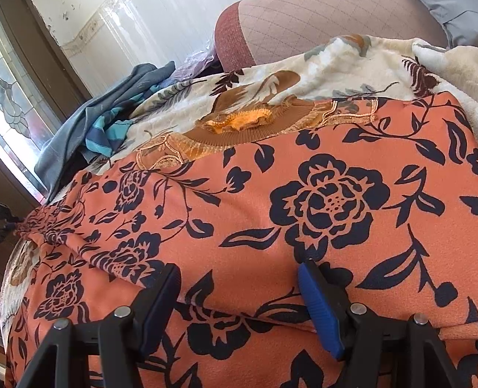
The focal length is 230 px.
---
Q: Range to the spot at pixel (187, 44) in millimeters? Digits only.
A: 1528
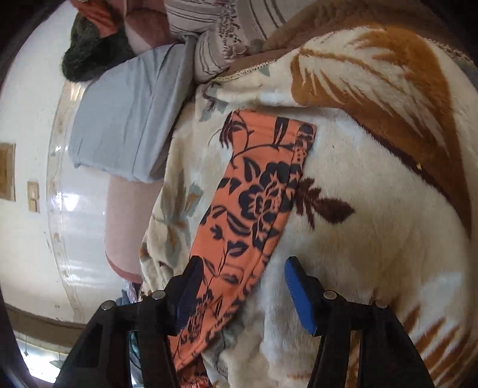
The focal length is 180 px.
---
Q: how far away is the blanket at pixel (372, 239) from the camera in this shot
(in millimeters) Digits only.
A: 87
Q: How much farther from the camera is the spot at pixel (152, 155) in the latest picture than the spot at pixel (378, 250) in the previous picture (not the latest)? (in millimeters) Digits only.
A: 233
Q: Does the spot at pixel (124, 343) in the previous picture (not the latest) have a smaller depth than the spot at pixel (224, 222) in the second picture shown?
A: yes
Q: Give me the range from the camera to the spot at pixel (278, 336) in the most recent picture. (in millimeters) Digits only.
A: 122
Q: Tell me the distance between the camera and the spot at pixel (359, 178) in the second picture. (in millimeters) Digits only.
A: 98
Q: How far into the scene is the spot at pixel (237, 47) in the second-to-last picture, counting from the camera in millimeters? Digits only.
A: 442
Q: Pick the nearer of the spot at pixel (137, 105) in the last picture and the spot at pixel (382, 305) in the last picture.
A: spot at pixel (382, 305) in the last picture
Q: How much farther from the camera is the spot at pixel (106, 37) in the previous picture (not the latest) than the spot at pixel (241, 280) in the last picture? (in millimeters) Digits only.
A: 603
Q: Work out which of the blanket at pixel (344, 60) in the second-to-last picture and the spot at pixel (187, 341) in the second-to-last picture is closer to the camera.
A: spot at pixel (187, 341) in the second-to-last picture
